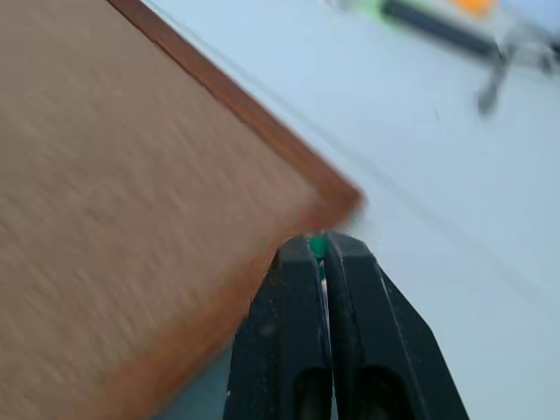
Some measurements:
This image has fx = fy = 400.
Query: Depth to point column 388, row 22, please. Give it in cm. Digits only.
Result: 37.6
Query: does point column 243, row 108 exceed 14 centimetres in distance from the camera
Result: Yes.
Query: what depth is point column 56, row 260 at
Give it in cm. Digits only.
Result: 14.8
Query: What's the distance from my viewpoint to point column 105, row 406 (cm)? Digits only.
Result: 12.8
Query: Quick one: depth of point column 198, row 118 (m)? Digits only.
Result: 0.214
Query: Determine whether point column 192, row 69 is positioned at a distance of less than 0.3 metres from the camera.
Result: Yes.
